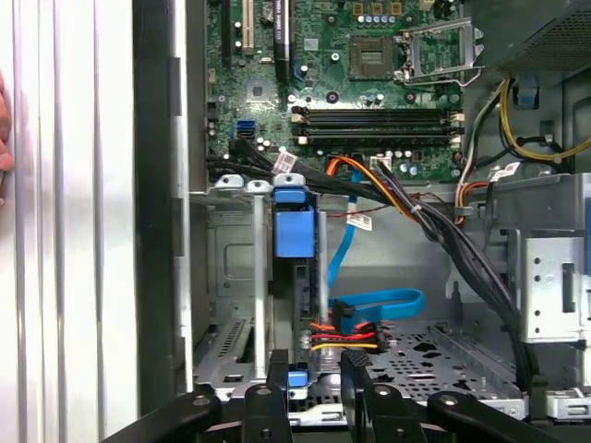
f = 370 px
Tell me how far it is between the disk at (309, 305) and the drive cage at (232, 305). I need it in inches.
The distance of the disk at (309, 305) from the drive cage at (232, 305) is about 6.4 inches.
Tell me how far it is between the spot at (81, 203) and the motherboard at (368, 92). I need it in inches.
The distance of the spot at (81, 203) from the motherboard at (368, 92) is about 12.1 inches.
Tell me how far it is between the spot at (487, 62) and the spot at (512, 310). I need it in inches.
The distance of the spot at (487, 62) from the spot at (512, 310) is about 8.6 inches.
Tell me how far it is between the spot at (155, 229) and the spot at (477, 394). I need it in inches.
The distance of the spot at (155, 229) from the spot at (477, 394) is about 8.9 inches.
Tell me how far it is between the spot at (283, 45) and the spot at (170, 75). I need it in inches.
The distance of the spot at (283, 45) from the spot at (170, 75) is about 4.7 inches.
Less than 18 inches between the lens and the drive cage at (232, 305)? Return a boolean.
True
